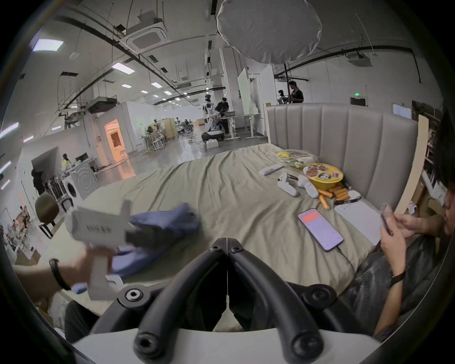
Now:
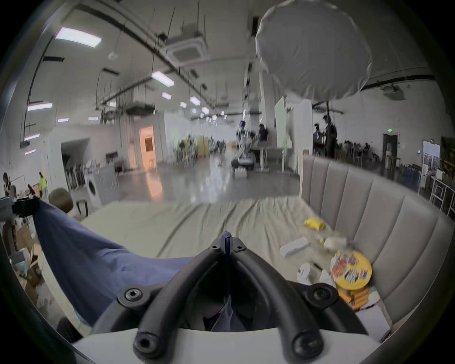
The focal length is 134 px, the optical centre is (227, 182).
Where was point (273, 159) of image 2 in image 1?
[241, 128]
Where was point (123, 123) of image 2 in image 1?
[87, 122]
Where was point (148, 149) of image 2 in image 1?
[115, 144]
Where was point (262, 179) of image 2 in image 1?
[233, 145]
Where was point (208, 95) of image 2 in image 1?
[169, 77]
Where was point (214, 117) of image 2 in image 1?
[177, 99]
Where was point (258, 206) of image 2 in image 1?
[233, 153]
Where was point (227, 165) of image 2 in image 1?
[197, 141]
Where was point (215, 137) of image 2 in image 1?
[180, 118]
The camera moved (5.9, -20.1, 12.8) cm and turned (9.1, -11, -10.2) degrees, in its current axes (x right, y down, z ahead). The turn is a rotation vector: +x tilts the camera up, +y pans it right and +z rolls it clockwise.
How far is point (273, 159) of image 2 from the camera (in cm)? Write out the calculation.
In image 1: (241, 128)
Lens distortion: small
Corrected for the turn = (241, 128) rotated by (-9.1, 11, 10.2) degrees = (274, 155)
Parallax in y = 155 - 159 = -4 px, too small to triangulate
Depth ~ 524.6 cm
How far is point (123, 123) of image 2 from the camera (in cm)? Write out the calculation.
In image 1: (87, 122)
Lens distortion: too large to triangulate
Depth ~ 552.3 cm
